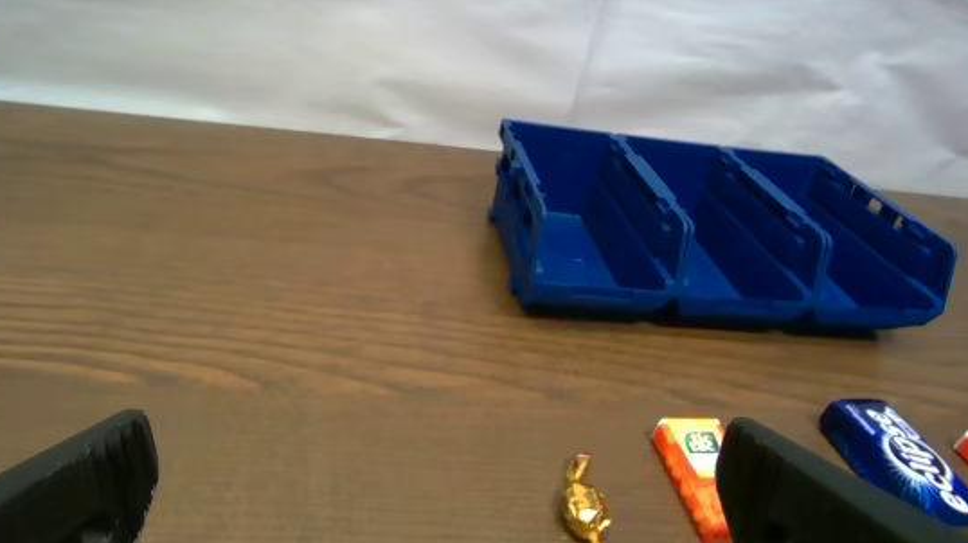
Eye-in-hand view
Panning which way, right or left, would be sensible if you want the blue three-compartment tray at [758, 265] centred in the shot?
right
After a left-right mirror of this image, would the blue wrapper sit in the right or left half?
left
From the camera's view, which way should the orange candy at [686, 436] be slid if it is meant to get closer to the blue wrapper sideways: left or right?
right
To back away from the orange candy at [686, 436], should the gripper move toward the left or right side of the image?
left
